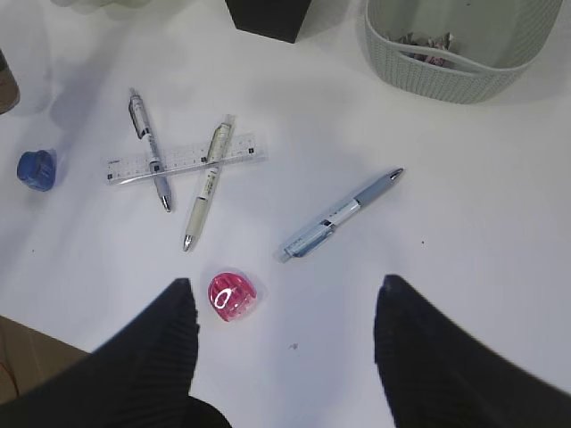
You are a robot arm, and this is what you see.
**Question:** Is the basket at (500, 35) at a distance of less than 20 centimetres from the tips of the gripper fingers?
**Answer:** No

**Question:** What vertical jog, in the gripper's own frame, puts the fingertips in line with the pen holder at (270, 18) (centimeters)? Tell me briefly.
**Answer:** It's 5.3 centimetres up.

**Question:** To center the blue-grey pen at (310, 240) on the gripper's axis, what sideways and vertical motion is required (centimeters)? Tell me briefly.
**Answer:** Go 3.0 centimetres right and 13.6 centimetres down.

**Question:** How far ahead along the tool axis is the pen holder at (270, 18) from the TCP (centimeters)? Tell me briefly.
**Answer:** 39.0 centimetres in the pointing direction.

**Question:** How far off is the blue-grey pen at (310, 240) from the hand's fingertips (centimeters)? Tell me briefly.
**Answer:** Close to 29.4 centimetres.

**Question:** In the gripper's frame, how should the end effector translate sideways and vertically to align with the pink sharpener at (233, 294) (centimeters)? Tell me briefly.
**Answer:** Move 4.2 centimetres left and 17.5 centimetres down.

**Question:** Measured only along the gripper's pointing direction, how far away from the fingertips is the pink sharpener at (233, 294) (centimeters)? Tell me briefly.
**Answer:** Around 23.0 centimetres forward.

